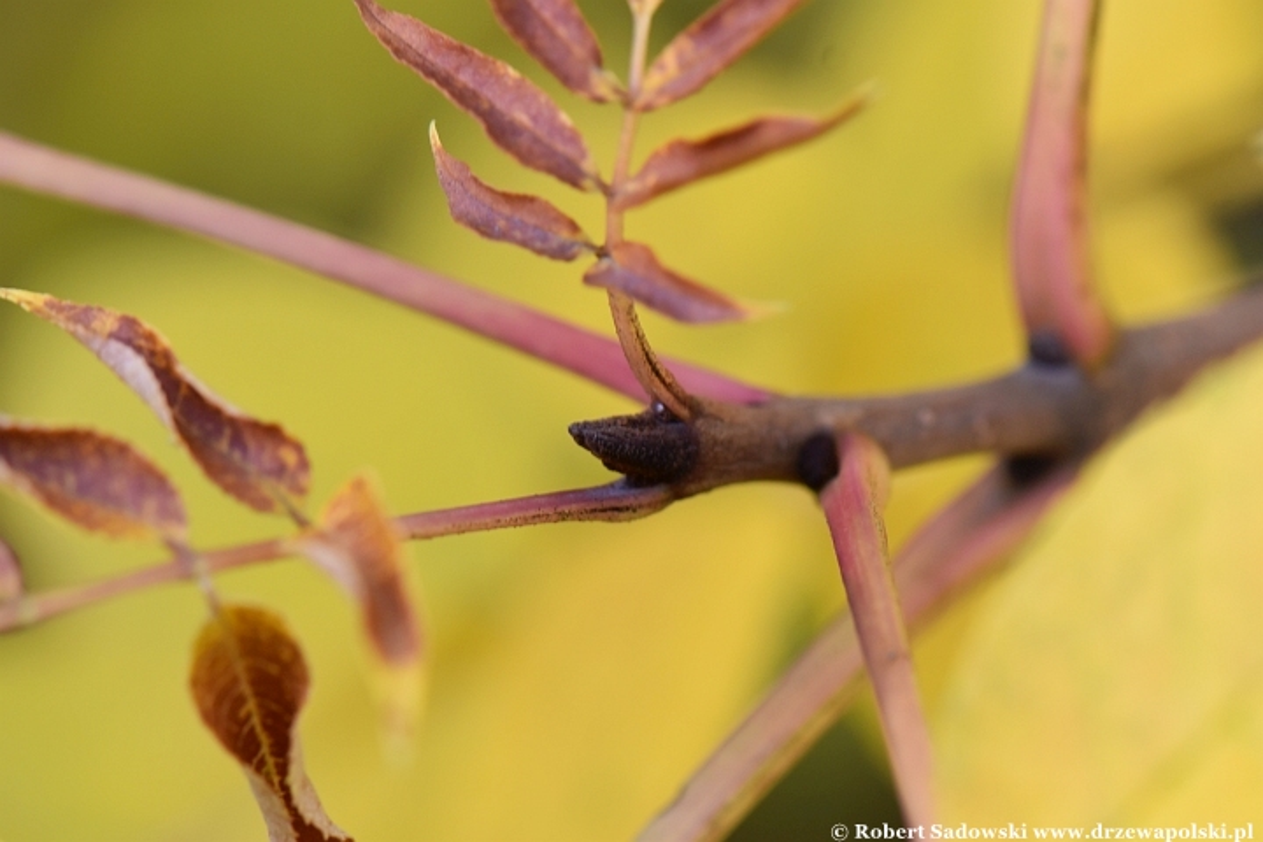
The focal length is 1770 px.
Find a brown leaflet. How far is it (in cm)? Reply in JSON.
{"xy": [725, 151], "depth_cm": 12.7}
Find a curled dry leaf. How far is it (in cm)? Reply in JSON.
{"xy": [376, 593], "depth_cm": 9.9}
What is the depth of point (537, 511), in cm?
10.6
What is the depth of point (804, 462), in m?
0.13
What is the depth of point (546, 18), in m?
0.12
